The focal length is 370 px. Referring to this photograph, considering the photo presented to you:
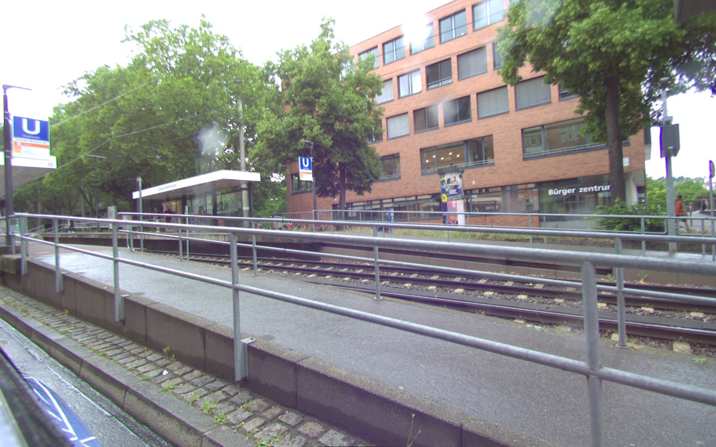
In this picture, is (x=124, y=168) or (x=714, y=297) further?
(x=124, y=168)

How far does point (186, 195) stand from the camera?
945 inches

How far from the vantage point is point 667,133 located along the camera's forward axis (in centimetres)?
822

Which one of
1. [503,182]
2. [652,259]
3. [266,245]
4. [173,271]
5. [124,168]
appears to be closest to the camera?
[173,271]

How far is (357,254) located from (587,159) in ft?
60.8

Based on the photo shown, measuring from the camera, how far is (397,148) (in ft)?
106

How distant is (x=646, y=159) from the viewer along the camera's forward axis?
21798mm

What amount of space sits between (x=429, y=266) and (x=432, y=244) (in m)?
0.68

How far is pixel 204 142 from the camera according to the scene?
3001 cm

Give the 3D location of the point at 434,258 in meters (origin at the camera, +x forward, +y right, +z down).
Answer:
(11.67, 2.58, 1.11)

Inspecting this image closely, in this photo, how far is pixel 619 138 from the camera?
14.4 meters

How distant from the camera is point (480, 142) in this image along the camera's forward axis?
29.8 metres

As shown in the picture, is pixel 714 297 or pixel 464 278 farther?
pixel 464 278

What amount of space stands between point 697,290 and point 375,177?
66.6 ft

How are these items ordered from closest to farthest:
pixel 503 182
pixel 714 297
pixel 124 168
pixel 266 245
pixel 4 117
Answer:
pixel 714 297, pixel 4 117, pixel 266 245, pixel 503 182, pixel 124 168

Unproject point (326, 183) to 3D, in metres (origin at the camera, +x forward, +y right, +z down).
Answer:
(24.59, -1.69, -2.51)

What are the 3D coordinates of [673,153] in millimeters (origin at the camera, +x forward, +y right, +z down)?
(9418, 8127, -1699)

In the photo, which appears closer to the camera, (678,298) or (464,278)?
(678,298)

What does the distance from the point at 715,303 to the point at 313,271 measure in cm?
878

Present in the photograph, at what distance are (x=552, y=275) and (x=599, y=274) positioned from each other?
994 mm

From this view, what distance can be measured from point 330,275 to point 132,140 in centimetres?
2270

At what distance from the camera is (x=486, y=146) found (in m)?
32.0

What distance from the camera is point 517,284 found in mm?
8919
